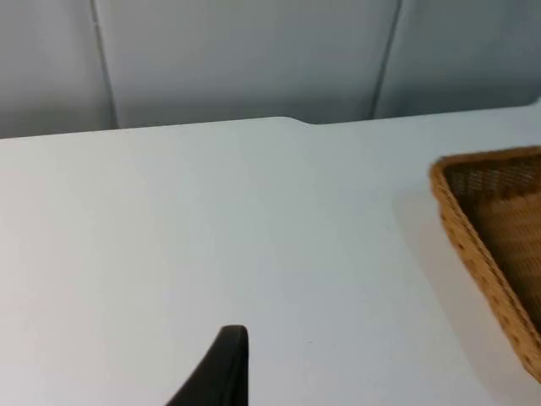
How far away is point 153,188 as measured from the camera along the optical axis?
0.63 metres

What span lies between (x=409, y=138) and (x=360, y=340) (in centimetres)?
34.3

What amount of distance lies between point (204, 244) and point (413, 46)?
1.374 feet

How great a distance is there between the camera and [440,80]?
2.582 ft

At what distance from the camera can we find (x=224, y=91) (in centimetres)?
74.5

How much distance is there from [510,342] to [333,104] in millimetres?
434

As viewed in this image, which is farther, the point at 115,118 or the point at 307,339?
the point at 115,118

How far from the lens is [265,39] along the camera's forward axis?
27.39 inches

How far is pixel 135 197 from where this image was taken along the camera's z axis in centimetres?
61.8

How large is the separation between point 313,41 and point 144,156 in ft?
0.91

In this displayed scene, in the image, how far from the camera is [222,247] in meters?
0.57

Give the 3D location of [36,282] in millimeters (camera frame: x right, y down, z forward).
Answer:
(-236, 70, 521)

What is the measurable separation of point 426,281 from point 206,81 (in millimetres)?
404

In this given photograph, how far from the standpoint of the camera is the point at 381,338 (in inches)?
19.43

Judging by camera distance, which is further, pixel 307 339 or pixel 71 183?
pixel 71 183

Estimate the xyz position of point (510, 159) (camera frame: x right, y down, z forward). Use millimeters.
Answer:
(271, -61, 598)

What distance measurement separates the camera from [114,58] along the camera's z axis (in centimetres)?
68.2

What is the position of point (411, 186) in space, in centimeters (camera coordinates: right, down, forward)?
(17.2, -3.2, 65.2)

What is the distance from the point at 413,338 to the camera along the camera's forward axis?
19.54 inches

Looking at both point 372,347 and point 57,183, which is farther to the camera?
point 57,183

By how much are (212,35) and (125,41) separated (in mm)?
111
